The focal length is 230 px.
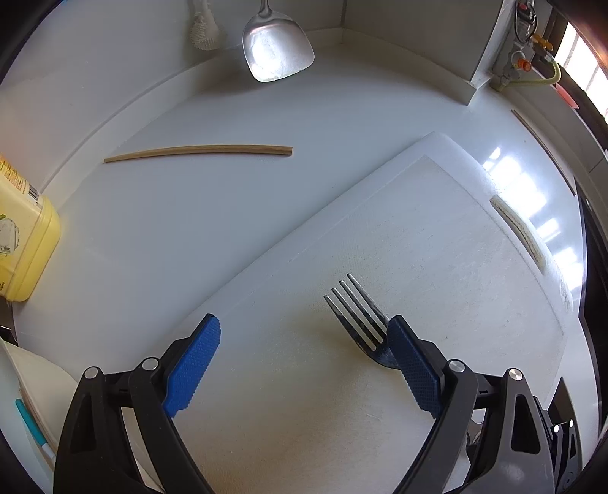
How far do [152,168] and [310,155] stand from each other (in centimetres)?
15.2

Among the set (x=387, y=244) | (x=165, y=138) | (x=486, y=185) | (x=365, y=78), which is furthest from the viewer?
(x=365, y=78)

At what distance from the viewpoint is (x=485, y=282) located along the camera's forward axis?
13.2cm

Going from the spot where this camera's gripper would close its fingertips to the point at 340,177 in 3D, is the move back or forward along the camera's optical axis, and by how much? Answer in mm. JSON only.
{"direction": "forward", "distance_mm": 43}

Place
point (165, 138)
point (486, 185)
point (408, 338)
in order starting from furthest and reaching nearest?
point (165, 138), point (486, 185), point (408, 338)

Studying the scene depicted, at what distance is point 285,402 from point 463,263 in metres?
0.145

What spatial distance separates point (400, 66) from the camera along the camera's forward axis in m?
0.279

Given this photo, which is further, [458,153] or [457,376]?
[458,153]

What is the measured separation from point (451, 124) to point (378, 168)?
170mm

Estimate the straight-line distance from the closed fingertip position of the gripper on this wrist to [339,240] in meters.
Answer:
0.050

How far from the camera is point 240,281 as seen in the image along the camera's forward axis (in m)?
0.131

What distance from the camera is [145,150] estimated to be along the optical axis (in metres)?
0.186

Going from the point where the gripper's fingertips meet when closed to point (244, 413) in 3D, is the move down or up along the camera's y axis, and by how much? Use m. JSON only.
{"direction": "down", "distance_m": 0.052}

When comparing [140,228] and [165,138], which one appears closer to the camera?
[140,228]

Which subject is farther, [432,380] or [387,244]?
[387,244]

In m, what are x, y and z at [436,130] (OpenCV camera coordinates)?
(0.150, -0.141, 0.207)

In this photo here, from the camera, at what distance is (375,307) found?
0.125 metres

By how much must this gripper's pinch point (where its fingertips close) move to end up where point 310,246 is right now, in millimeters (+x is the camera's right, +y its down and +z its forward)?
(4, -40, 9)

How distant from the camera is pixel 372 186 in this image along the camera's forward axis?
0.517 ft

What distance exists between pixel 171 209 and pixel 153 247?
3.4 centimetres

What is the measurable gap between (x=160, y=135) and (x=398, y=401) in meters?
0.316

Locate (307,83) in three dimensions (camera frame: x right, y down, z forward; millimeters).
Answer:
(4, -212, 232)

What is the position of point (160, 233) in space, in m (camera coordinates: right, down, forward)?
(-0.110, -0.016, 0.153)

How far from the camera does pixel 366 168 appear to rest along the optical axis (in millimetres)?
177

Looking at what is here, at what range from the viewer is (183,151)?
183mm

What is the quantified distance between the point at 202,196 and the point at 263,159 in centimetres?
5.8

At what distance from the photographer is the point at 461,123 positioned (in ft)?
0.729
